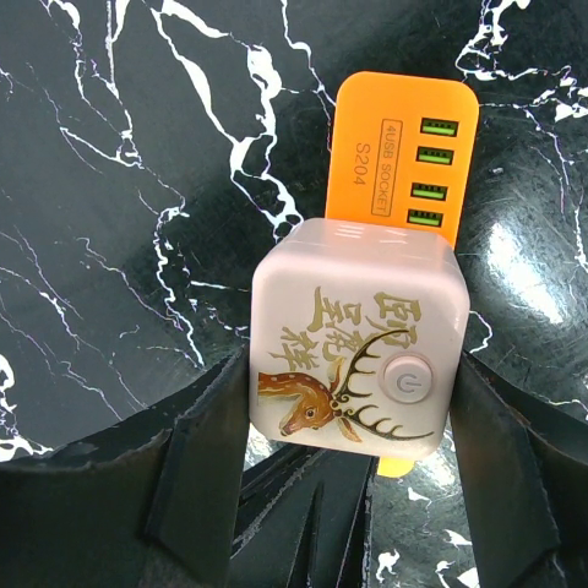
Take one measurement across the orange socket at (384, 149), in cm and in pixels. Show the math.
True size ≈ 4.8 cm
Opposite edges: (332, 140), (469, 166)
Size in pixels = sqrt((469 - 332)^2 + (166 - 140)^2) = 139 px
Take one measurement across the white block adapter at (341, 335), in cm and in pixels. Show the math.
True size ≈ 5.5 cm
Opposite edges: (251, 324), (461, 351)
Size in pixels = sqrt((461 - 251)^2 + (351 - 324)^2) = 212 px
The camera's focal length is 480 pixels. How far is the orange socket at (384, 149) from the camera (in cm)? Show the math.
Depth = focal length * true size / size in pixels = 480 * 4.8 / 139 = 16.6 cm
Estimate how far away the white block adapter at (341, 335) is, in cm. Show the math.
Depth = focal length * true size / size in pixels = 480 * 5.5 / 212 = 12.5 cm
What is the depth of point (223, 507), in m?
0.113
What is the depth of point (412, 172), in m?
0.166
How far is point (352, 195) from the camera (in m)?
0.171
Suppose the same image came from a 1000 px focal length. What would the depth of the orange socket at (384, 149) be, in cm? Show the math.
Depth = focal length * true size / size in pixels = 1000 * 4.8 / 139 = 34.5 cm
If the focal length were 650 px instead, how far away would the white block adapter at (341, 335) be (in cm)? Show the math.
Depth = focal length * true size / size in pixels = 650 * 5.5 / 212 = 16.9 cm
